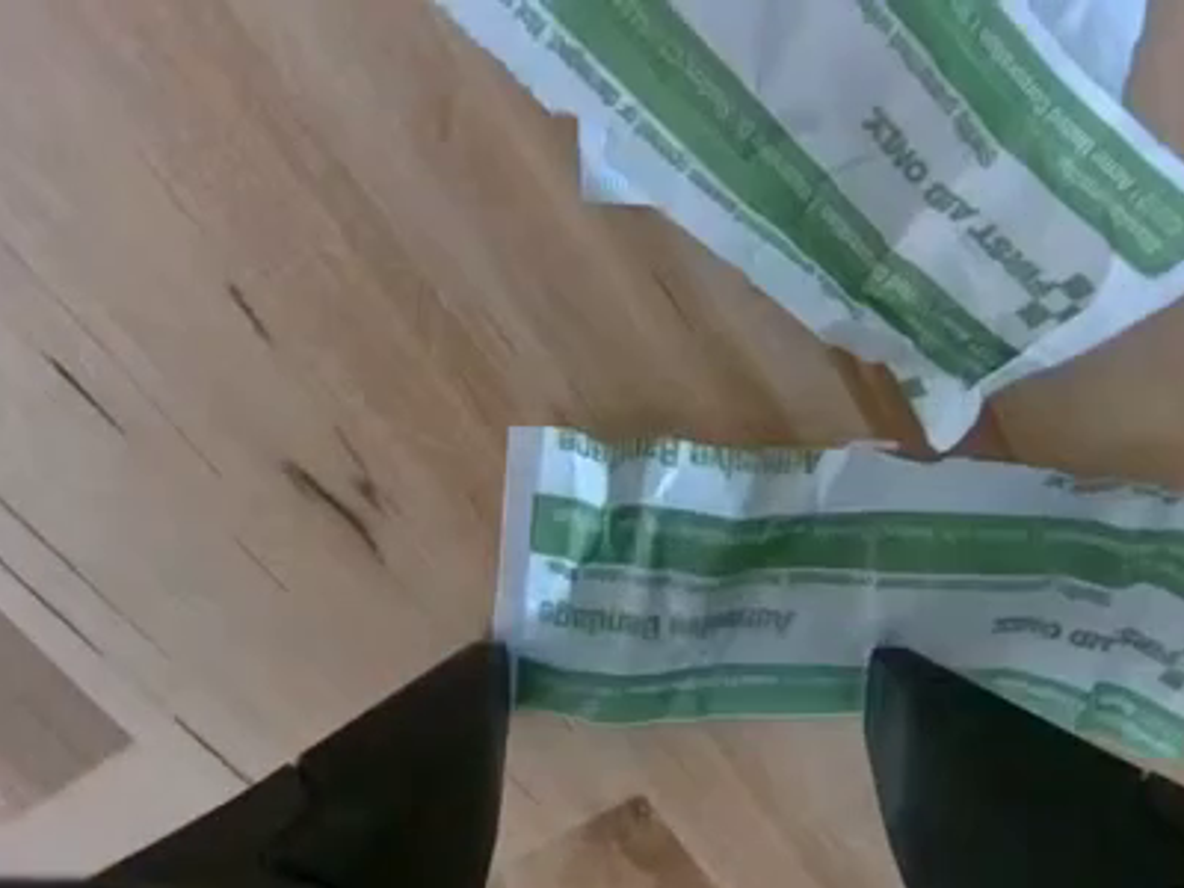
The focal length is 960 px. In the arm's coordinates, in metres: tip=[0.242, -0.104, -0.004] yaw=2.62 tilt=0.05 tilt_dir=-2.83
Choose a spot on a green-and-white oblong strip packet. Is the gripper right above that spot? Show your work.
Green-and-white oblong strip packet: pixel (883, 587)
Spot straight below the gripper: (694, 693)
Offset right in the image ≈ 0.022 m
Offset up in the image ≈ 0.012 m
Image right, in the arm's axes = (cos(yaw), sin(yaw)) = (cos(2.62), sin(2.62)) = (-0.867, 0.498)
Image up, in the arm's axes = (-sin(yaw), cos(yaw)) = (-0.498, -0.867)
Move = offset right · image right + offset up · image up = 0.022 · (-0.867, 0.498) + 0.012 · (-0.498, -0.867) = (-0.025, 0.001) m
Target = tip + move = (0.242, -0.104) + (-0.025, 0.001) = (0.217, -0.103) m
Distance to move = √((-0.025)² + 0.001²) = 0.025 m
Lined up (within 0.02 m)? 0.025 ≥ 0.02, so no
